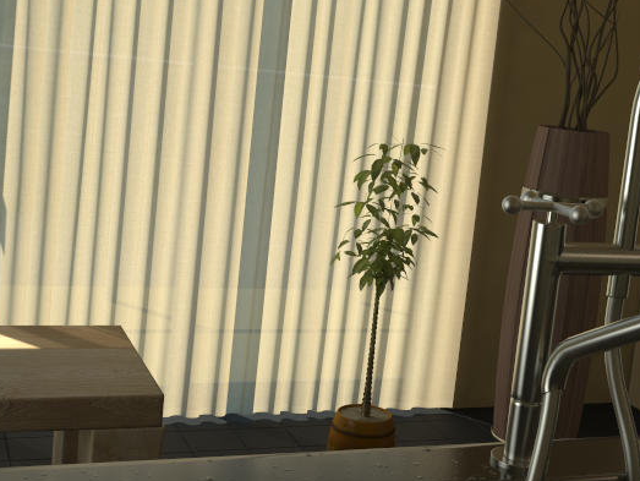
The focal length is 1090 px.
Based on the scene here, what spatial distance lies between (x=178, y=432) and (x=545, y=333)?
2256 mm

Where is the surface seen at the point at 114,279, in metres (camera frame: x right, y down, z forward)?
(-0.56, 0.11, 3.03)

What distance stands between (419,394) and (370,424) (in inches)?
34.4

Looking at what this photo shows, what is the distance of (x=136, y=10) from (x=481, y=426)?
162 cm

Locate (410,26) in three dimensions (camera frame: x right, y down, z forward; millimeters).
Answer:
(266, -629, 3156)

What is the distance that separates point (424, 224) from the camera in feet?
10.8

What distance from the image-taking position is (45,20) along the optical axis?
2.84 metres

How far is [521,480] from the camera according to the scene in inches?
37.7

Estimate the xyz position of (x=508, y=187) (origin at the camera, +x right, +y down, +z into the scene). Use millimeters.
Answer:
(601, -168, 3430)

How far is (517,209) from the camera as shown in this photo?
938 mm

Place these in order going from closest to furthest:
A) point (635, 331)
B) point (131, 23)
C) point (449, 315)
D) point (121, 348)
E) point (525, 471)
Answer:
point (635, 331), point (525, 471), point (121, 348), point (131, 23), point (449, 315)

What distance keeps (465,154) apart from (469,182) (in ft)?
0.30

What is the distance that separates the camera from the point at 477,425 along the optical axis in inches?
133

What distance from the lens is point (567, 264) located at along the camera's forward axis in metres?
0.96

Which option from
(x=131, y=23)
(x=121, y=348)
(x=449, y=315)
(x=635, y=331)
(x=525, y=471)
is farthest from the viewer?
(x=449, y=315)

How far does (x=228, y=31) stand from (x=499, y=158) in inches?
38.3

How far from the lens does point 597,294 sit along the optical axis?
2681 mm

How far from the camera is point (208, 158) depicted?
120 inches

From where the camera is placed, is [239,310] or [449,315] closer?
[239,310]

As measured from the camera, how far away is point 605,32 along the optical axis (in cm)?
344

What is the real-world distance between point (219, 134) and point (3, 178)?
58cm

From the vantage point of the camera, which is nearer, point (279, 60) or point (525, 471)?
point (525, 471)

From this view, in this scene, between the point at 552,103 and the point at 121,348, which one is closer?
the point at 121,348
